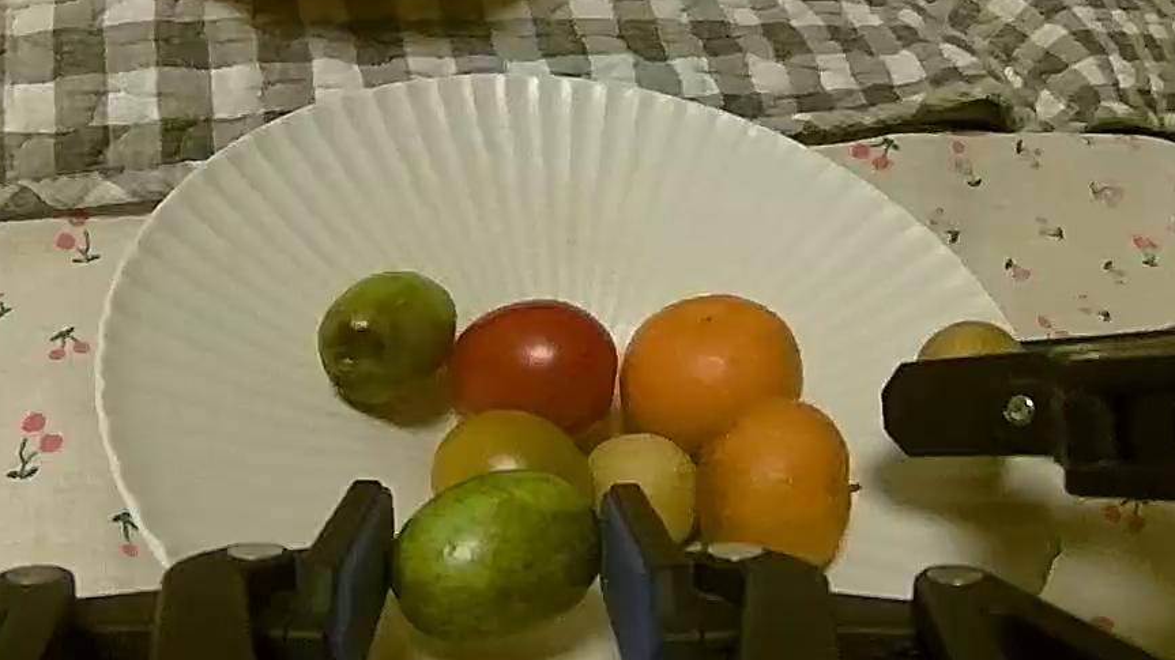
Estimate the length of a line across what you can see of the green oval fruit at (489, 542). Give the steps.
Actual span ≈ 2.4 cm
Endpoints: (467, 479), (521, 630)
Apparent span = √((521 - 467)² + (630 - 479)²) = 160 px
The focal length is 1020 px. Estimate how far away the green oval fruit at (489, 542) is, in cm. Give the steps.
Distance from the camera = focal length · actual span / apparent span = 1020 · 2.4 / 160 = 15.3 cm
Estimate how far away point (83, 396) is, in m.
0.225
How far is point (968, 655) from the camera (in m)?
0.076
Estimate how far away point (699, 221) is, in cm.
27.8
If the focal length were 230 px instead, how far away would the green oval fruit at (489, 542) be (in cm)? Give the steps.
Distance from the camera = focal length · actual span / apparent span = 230 · 2.4 / 160 = 3.5 cm
